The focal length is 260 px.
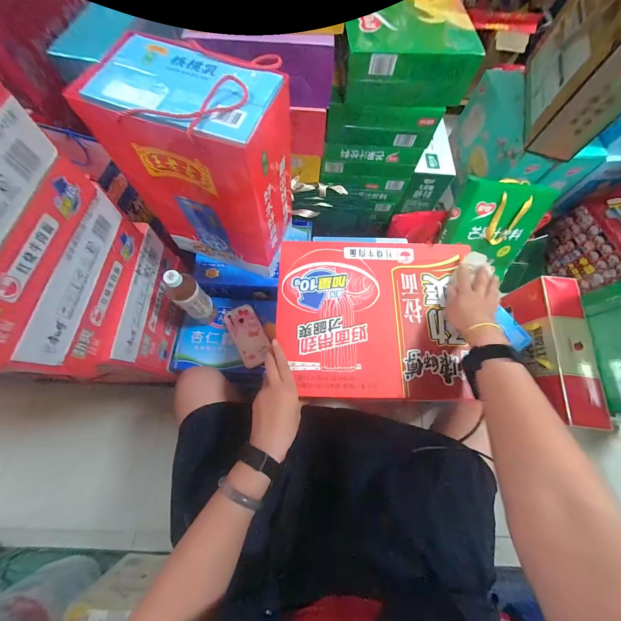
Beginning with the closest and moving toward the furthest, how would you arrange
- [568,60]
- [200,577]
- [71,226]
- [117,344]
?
[200,577], [71,226], [117,344], [568,60]

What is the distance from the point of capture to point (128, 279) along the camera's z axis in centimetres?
51.9

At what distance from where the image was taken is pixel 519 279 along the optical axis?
1059mm

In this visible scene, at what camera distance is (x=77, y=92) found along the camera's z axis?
0.361 meters

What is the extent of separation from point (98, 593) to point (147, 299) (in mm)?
690

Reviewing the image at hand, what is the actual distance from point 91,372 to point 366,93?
0.767 meters

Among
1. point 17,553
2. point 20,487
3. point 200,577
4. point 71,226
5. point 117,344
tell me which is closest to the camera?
point 200,577

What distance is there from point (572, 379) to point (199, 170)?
3.561 ft

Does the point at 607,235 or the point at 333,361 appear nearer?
the point at 333,361

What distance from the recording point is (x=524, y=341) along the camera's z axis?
2.477 ft

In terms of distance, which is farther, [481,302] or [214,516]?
[481,302]

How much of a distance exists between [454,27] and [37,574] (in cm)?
162.6

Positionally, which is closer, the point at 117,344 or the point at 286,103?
the point at 286,103

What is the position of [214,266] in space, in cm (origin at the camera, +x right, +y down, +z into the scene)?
(-26.0, -11.8, 70.8)

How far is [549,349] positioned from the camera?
0.772 metres

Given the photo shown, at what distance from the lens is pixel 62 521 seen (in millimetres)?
1036

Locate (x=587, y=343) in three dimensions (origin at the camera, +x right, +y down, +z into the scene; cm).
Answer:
(79.3, 9.4, 74.9)

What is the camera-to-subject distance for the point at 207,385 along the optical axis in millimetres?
572

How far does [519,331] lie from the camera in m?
0.757

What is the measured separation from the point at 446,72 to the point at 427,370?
0.586m

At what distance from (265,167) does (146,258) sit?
0.345m

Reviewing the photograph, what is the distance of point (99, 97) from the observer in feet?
1.177

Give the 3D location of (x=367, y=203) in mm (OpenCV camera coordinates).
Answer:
(182, -339, 828)
